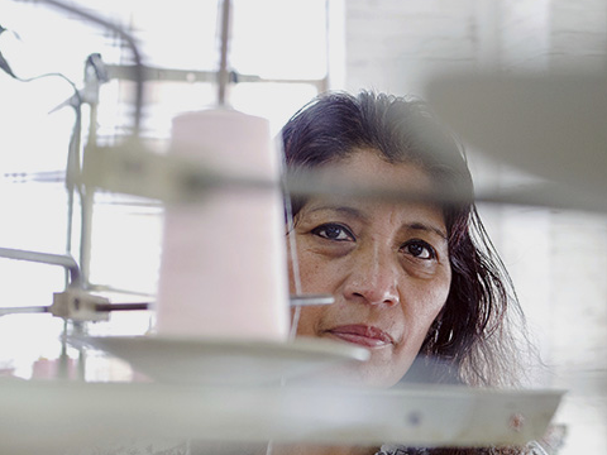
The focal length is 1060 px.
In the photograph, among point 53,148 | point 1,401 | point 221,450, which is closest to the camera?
point 1,401

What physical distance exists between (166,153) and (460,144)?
8 centimetres

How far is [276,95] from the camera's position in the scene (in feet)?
1.63

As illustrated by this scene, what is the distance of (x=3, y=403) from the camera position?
246 millimetres

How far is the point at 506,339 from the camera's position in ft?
2.27

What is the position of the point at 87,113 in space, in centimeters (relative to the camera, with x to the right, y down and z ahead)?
(-7, -4, 34)

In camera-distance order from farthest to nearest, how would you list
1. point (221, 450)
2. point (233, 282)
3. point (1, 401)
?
1. point (221, 450)
2. point (233, 282)
3. point (1, 401)

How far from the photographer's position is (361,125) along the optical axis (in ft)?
2.04

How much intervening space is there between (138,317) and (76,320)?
19 mm

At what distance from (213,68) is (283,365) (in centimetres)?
11

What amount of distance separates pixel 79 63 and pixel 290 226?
0.09 m

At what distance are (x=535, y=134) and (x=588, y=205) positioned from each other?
34 millimetres

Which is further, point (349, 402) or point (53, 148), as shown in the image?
point (53, 148)

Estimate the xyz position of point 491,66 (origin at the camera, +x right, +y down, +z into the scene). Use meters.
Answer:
(0.05, -0.04, 0.26)

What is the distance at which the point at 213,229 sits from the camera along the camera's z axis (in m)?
0.30

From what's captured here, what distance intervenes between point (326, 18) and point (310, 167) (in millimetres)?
2844

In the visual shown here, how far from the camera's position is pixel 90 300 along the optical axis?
0.36m

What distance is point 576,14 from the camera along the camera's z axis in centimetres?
30

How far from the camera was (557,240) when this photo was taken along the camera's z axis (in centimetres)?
49

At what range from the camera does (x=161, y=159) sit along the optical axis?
27 cm

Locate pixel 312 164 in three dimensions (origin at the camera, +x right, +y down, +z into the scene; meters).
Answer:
(0.01, -0.04, 0.68)

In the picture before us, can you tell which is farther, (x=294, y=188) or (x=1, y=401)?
(x=294, y=188)
